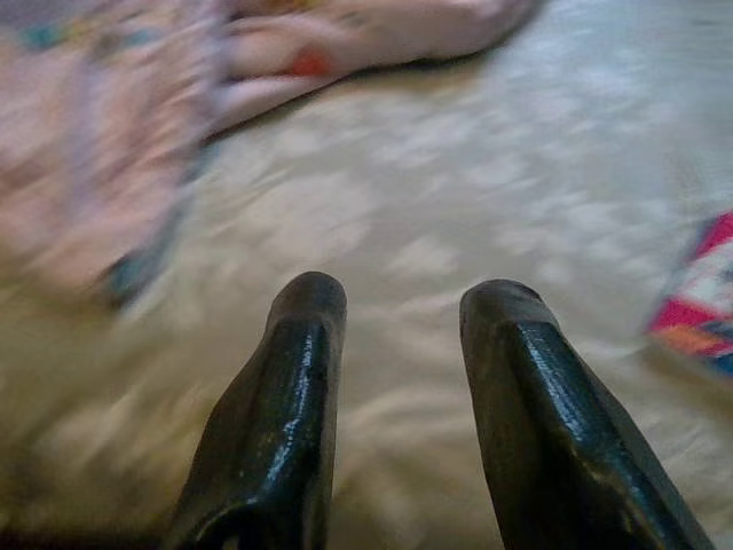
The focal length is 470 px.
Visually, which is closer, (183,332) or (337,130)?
(183,332)

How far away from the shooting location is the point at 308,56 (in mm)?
520

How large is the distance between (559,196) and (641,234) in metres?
0.078

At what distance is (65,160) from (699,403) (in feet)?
1.637

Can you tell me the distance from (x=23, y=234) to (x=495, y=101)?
1.607ft

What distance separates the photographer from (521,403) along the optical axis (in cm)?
6.4

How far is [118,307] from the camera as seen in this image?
1.079 feet

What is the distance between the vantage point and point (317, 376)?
6.6cm

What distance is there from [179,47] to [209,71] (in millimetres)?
34

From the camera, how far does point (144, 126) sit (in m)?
0.411

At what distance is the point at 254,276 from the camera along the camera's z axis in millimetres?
354

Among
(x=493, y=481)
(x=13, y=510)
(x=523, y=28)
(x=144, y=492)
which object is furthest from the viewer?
(x=523, y=28)

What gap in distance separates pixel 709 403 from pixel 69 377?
42.5 centimetres

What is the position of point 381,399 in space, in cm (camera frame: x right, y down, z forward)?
(0.7, 7.9, 29.8)

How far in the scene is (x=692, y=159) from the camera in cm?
48.0

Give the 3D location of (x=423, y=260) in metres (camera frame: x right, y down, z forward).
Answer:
(0.042, -0.013, 0.372)

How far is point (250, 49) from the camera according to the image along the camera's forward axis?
1.658 feet

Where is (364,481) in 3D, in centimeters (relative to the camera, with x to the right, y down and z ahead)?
(-0.4, 12.6, 28.2)

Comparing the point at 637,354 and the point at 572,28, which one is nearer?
the point at 637,354

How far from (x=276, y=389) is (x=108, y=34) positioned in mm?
562

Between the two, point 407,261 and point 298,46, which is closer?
point 407,261

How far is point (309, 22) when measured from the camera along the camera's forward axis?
52.4 centimetres

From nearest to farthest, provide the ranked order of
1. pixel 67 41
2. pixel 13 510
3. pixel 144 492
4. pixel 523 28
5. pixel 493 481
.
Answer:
pixel 493 481 → pixel 144 492 → pixel 13 510 → pixel 67 41 → pixel 523 28
